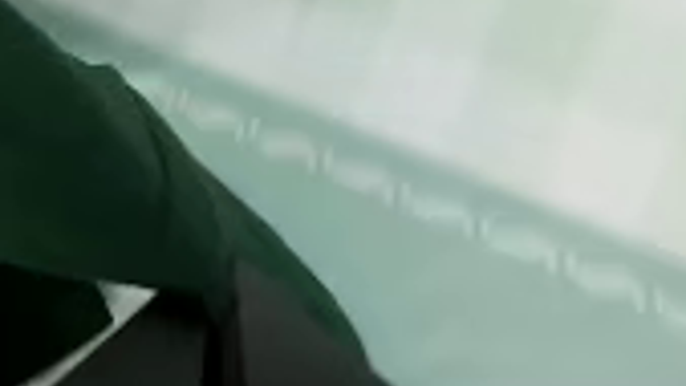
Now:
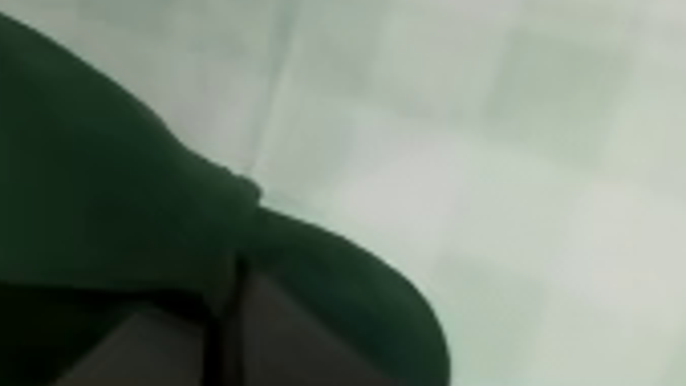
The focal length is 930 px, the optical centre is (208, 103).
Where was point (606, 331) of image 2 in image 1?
[643, 30]
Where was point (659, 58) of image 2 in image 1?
out of view
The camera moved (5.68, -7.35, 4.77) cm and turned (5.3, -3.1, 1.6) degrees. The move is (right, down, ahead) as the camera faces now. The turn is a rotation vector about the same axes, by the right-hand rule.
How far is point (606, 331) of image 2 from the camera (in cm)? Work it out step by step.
In image 1: (643, 30)
Lens distortion: small
With the camera's turn undone = (643, 30) rotated by (-5.3, 3.1, -1.6) degrees = (703, 102)
Shift in y = 102 - 331 = -229 px
Pixels from centre = 102 - 103 = -1 px
Depth = (focal length * move down - pixels from centre * move ahead) / shift = (930 * (-7.35) - (-1) * 4.77) / (-229) = (-6835.5 - (-4.77)) / (-229) = -6830.73 / (-229) = 29.8 cm
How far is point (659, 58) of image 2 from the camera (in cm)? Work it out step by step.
In image 1: out of view, so can't triangulate
Estimated depth ≈ 27.8 cm
